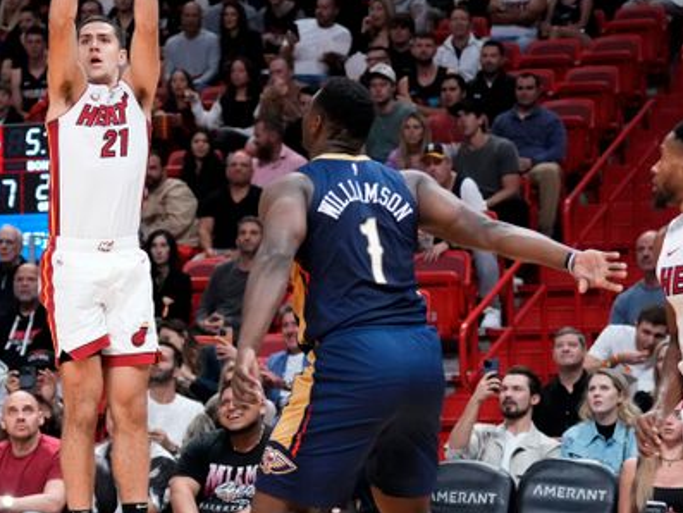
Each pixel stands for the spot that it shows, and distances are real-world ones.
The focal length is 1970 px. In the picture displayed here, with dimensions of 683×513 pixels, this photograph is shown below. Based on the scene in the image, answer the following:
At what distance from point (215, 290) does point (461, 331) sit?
184 centimetres

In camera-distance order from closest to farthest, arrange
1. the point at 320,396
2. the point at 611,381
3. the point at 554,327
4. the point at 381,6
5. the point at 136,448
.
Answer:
the point at 320,396
the point at 136,448
the point at 611,381
the point at 554,327
the point at 381,6

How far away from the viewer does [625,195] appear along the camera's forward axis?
52.0 feet

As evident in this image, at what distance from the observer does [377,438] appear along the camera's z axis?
6.87 m

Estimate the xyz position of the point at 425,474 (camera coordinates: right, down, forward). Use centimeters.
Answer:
(30, 78, 705)

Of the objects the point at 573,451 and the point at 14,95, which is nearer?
the point at 573,451

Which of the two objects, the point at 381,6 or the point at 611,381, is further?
the point at 381,6

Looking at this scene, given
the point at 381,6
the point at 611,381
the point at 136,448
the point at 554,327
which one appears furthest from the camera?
the point at 381,6

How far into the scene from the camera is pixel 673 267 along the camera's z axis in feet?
23.7

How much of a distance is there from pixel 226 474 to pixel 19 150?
14.1 ft

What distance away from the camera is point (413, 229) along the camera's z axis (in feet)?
23.2

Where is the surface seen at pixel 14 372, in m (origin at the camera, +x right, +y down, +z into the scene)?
(-2.16, 0.77, 12.91)

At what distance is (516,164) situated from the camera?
14813 millimetres

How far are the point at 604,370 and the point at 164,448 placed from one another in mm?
2616

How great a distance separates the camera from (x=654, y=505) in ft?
33.6

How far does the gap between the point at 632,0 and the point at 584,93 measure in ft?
4.92

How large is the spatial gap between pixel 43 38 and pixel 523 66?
4351 millimetres

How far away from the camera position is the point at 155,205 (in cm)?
1535

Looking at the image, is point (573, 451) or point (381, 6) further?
point (381, 6)

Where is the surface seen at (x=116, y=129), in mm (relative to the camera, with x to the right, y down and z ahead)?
(-958, -538, 8354)

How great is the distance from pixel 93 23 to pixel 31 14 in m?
9.94

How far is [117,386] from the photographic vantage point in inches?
329

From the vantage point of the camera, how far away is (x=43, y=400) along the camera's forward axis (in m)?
12.0
